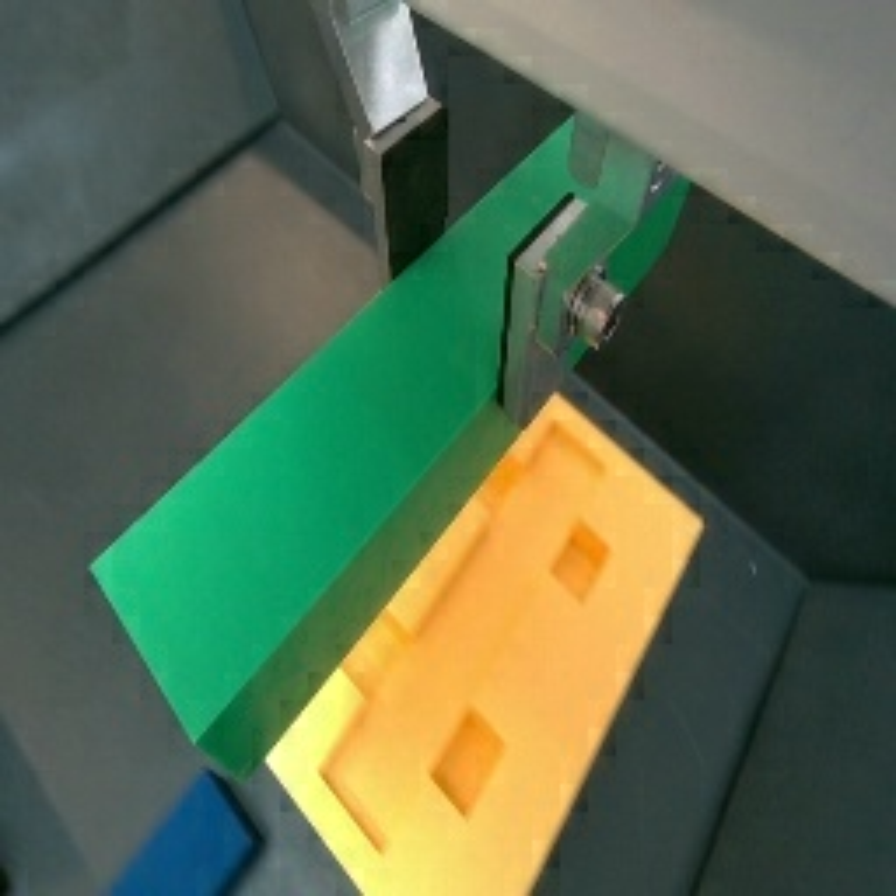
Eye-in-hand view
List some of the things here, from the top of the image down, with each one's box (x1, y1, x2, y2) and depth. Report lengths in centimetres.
yellow block with slots: [270, 396, 704, 896]; 27.4 cm
blue block: [112, 774, 259, 896]; 25.8 cm

